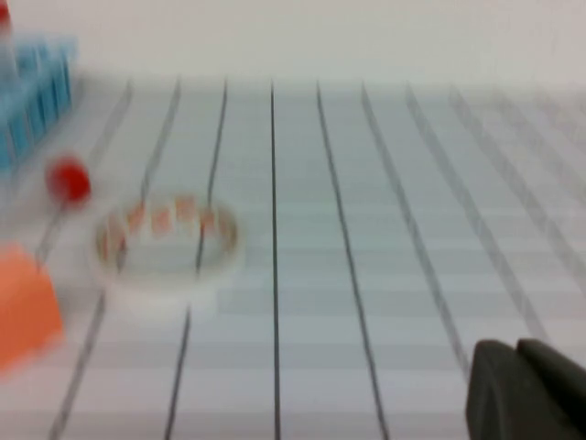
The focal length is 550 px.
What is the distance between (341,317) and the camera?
0.316 metres

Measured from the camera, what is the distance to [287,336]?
0.989 feet

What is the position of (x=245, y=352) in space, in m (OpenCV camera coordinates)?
(-0.021, 0.066, 0.290)

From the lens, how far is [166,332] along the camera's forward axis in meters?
0.299

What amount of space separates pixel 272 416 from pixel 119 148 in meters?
0.303

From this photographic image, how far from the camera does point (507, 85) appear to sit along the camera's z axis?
60.8 cm

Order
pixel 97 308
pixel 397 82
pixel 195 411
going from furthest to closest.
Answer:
1. pixel 397 82
2. pixel 97 308
3. pixel 195 411

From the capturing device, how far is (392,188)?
1.441 feet

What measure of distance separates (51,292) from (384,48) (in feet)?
1.416

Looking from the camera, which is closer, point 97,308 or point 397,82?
point 97,308

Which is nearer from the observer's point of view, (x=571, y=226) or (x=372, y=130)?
(x=571, y=226)

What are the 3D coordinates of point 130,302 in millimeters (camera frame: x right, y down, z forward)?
(-87, 43, 312)

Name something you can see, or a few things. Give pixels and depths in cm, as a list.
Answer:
- orange block (26, 302): 27.1 cm

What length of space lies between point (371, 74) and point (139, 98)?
0.804 feet

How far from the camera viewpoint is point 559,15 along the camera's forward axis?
1.857 ft

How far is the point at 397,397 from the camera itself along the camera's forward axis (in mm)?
272

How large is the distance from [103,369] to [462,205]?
281mm

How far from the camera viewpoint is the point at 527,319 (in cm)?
32.2
